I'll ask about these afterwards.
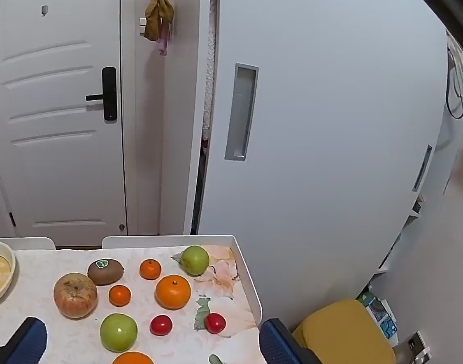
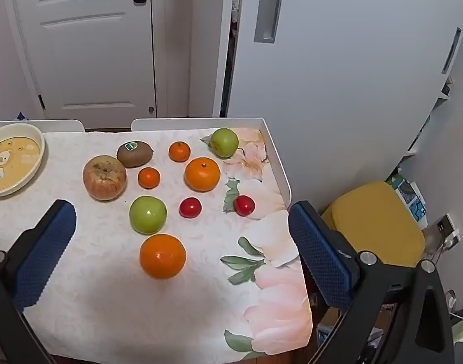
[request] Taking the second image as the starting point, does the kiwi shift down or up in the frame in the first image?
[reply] down
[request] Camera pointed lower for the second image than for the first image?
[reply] yes
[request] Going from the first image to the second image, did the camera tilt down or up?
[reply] down
